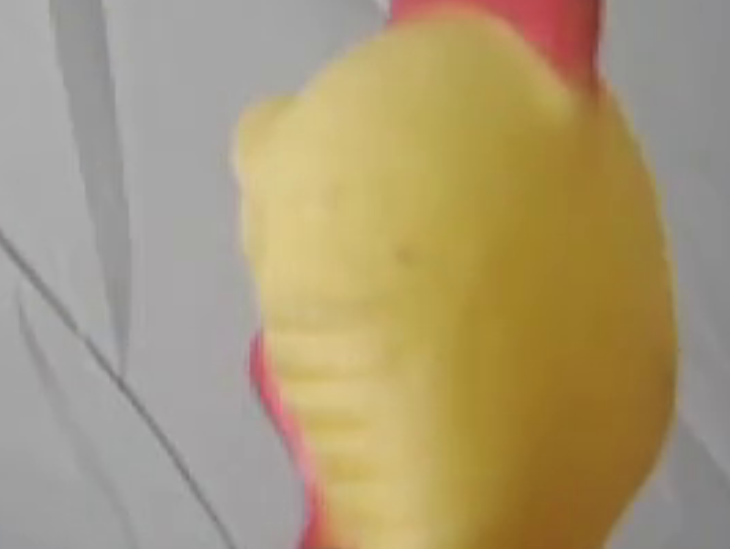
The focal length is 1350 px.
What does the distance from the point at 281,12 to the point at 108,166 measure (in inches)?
2.98

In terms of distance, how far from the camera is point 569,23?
97 mm

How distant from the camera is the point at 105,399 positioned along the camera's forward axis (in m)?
0.440

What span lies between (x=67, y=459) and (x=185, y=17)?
18.2 cm

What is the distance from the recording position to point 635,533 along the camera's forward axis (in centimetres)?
41.0

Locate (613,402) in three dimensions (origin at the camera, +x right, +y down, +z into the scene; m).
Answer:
(0.018, 0.009, 0.096)

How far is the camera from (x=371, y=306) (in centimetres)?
9.1

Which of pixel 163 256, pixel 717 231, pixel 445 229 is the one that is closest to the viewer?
pixel 445 229

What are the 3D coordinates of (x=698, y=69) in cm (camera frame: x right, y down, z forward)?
(7.8, -4.8, 31.4)

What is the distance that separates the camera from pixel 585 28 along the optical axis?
98 millimetres

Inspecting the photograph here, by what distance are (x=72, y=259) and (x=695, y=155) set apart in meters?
0.187

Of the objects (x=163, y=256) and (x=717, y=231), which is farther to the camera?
(x=163, y=256)

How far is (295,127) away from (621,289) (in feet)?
0.087

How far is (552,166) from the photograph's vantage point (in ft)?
0.306

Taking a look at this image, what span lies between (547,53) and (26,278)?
0.342 meters

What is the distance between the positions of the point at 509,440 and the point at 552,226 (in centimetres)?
1.5

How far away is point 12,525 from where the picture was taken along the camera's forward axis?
19.59 inches

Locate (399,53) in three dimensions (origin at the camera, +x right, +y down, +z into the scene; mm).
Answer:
(3, -16, 98)

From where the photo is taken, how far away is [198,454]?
44.5 cm

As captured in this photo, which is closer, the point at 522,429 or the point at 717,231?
the point at 522,429

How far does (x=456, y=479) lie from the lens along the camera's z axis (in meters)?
0.090

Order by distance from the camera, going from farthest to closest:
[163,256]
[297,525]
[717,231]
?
1. [297,525]
2. [163,256]
3. [717,231]
